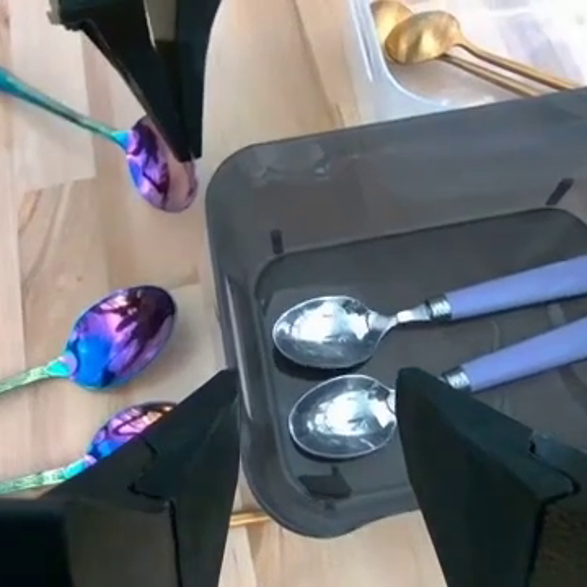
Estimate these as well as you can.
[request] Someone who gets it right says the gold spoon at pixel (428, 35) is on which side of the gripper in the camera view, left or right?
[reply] right
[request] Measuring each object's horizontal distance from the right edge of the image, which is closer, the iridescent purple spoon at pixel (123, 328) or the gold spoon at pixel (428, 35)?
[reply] the gold spoon
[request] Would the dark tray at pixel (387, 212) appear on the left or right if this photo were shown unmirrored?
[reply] right
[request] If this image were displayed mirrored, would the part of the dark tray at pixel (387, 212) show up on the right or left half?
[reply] left
